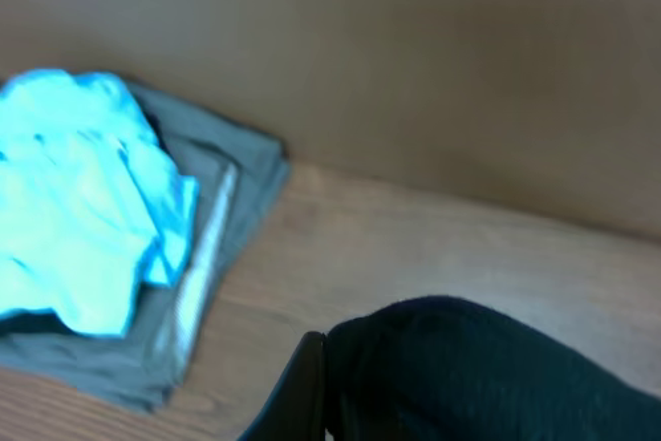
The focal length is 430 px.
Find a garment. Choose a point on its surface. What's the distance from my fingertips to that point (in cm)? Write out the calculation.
Where the fingertips would meet: at (329, 356), depth ≈ 9.5 cm
Garment: at (47, 186), depth ≈ 33.7 cm
Ahead = object depth - fingertip depth = 33.7 - 9.5 = 24.2 cm
Right of the fingertips ≈ -22.5 cm
Down from the fingertips ≈ -4.7 cm
Straight-line distance = sqrt(ahead^2 + right^2 + down^2) = sqrt(24.2^2 + (-22.5)^2 + (-4.7)^2) = 33.4 cm
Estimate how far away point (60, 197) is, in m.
0.335
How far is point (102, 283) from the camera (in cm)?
32.2
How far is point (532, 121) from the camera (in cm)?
30.1
